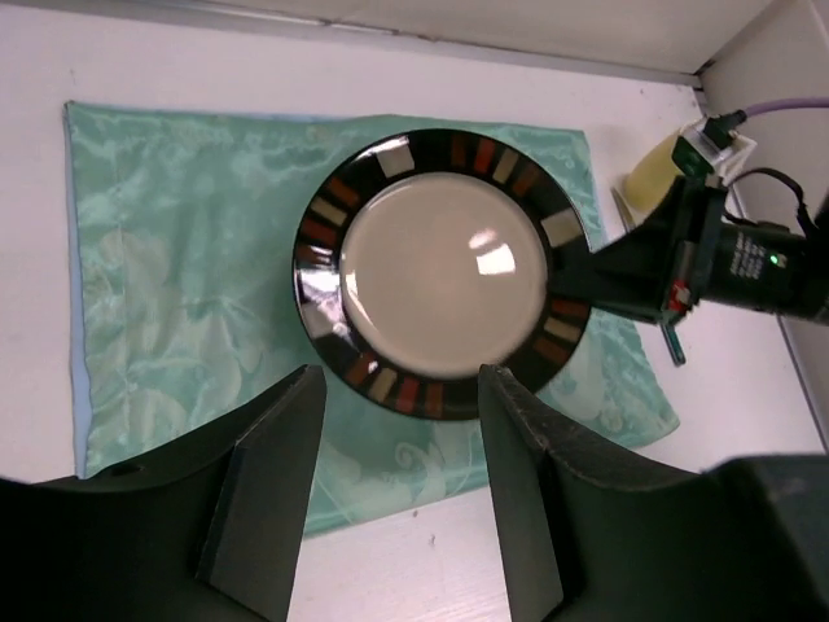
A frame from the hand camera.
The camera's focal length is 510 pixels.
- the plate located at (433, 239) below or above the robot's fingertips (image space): Above.
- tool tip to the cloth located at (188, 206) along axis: 26.7 cm.
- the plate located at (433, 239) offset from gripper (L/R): Right by 1.8 cm.
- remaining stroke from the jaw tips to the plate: 20.9 cm.
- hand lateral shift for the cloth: Left by 19.1 cm.
